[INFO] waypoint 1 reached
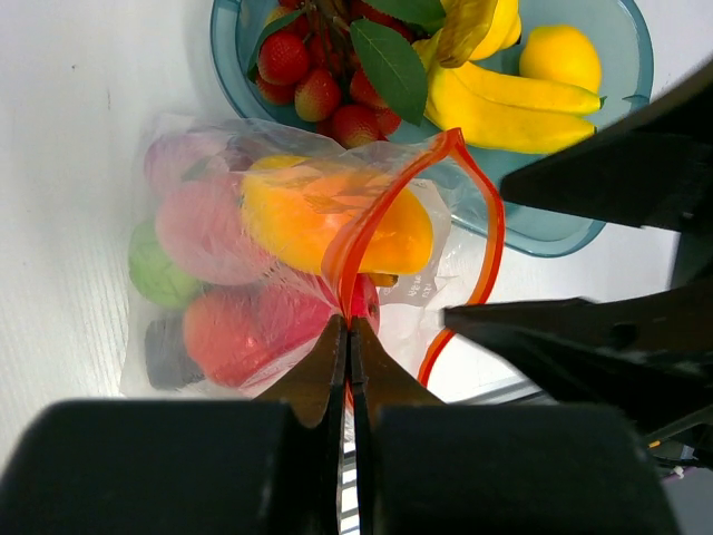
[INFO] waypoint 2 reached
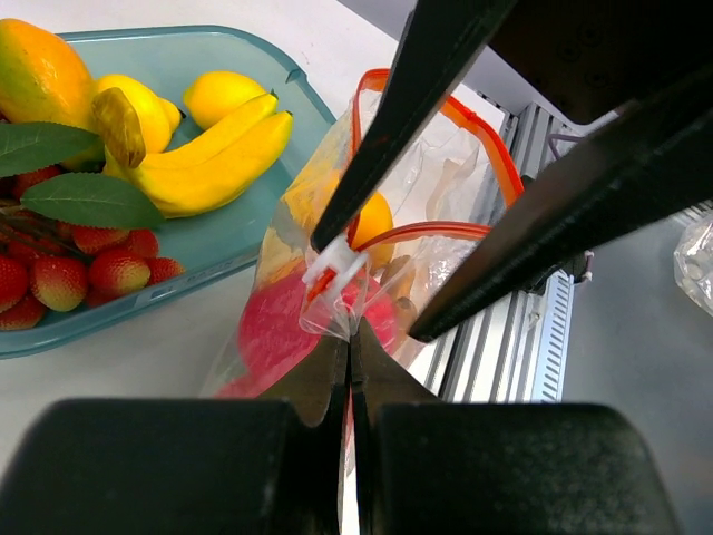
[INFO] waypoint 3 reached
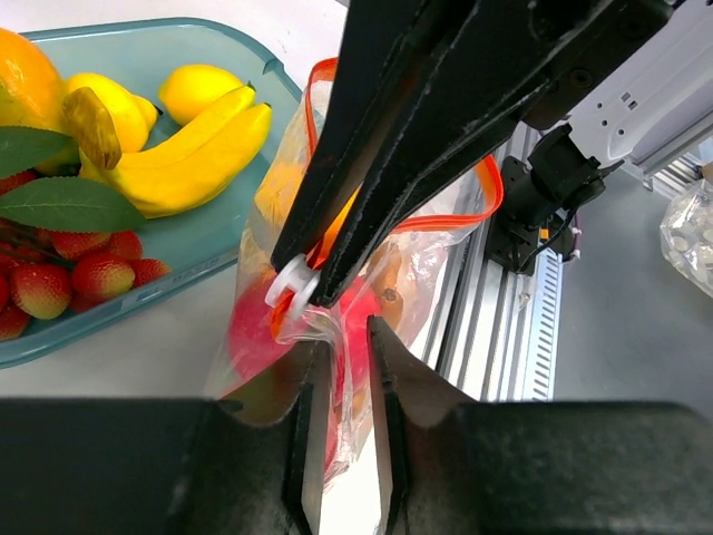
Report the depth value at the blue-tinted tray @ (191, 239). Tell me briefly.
The blue-tinted tray @ (191, 239) sits 40.6 centimeters from the camera.
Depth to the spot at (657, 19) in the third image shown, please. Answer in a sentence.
Relative to the camera, the spot at (657, 19) in the third image shown sits at a depth of 8.5 centimeters.
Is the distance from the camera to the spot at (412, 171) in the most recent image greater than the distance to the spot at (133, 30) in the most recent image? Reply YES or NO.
NO
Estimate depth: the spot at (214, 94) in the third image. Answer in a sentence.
The range from the camera to the spot at (214, 94) in the third image is 41.9 centimeters.
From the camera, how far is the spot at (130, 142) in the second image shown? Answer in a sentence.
The spot at (130, 142) in the second image shown appears at a camera distance of 30.5 centimeters.
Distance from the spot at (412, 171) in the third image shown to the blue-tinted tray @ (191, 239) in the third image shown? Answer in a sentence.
The blue-tinted tray @ (191, 239) in the third image shown and the spot at (412, 171) in the third image shown are 36.0 centimeters apart.
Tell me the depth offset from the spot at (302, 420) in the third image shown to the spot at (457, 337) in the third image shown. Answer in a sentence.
Seen from the camera, the spot at (457, 337) in the third image shown lies further off than the spot at (302, 420) in the third image shown by about 40.7 centimeters.
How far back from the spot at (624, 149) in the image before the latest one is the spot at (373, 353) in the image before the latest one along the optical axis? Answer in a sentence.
The spot at (373, 353) in the image before the latest one is more remote from the camera than the spot at (624, 149) in the image before the latest one by 3.0 centimeters.
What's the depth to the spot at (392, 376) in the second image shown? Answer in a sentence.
In camera coordinates, the spot at (392, 376) in the second image shown has a depth of 9.2 centimeters.
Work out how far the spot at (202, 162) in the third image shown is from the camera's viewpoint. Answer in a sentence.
The image puts the spot at (202, 162) in the third image shown at a depth of 38.8 centimeters.
